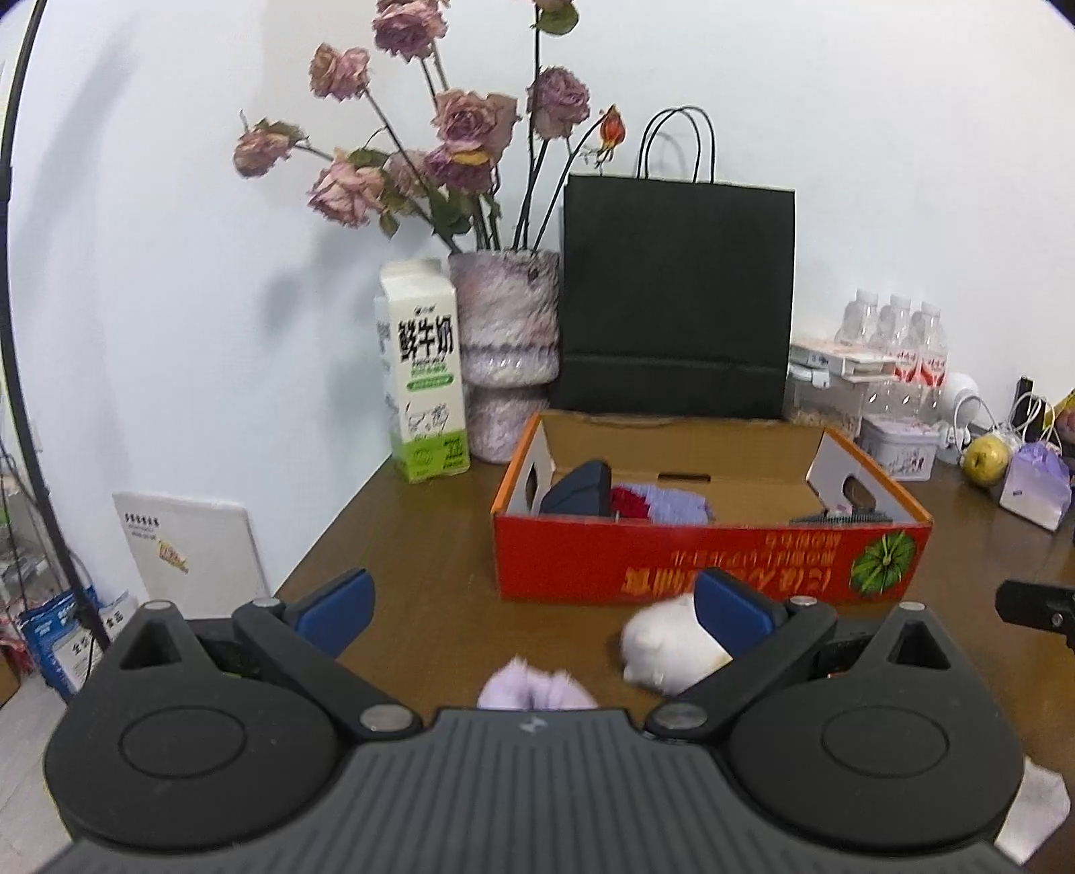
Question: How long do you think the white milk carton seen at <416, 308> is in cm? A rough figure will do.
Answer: 23 cm

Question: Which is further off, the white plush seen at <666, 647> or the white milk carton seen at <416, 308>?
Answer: The white milk carton

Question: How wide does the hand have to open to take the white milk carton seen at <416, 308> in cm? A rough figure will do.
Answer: 8 cm

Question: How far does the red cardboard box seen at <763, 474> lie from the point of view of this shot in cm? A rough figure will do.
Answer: 52 cm

